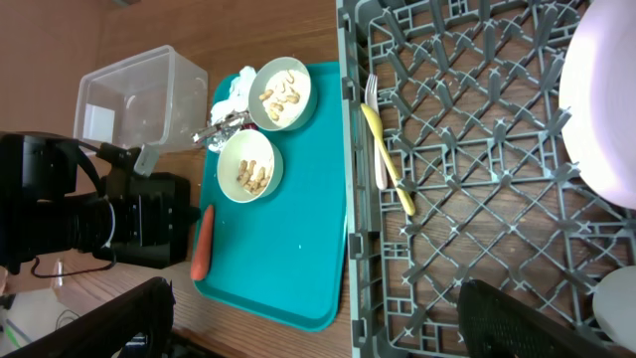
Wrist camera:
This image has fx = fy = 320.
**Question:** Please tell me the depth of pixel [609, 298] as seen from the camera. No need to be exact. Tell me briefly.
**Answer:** Pixel [609, 298] sits 0.28m from the camera.

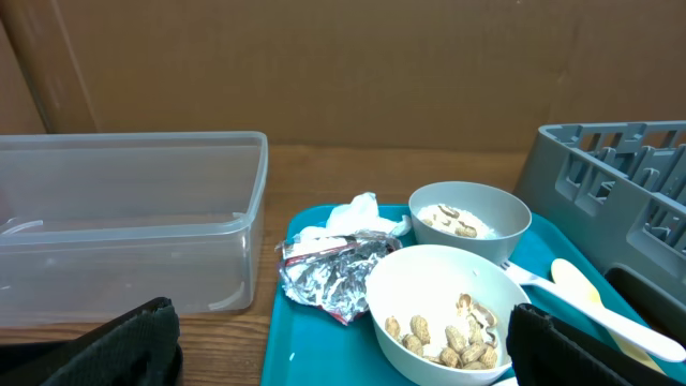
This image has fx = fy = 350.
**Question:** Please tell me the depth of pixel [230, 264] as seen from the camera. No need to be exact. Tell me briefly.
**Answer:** Pixel [230, 264] sits 0.26m from the camera.

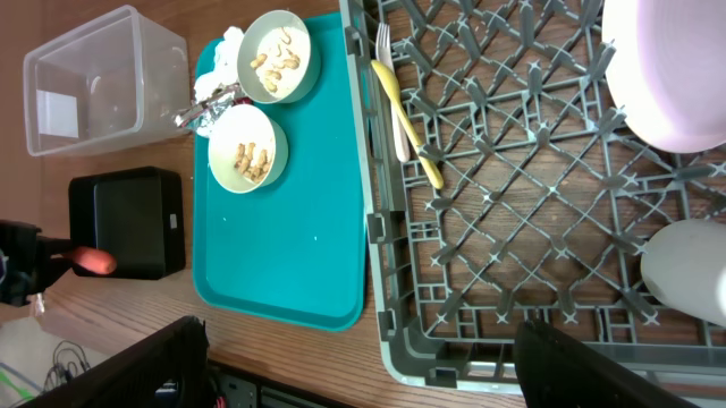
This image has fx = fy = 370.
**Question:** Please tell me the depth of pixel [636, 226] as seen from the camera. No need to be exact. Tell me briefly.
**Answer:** Pixel [636, 226] sits 0.34m from the camera.

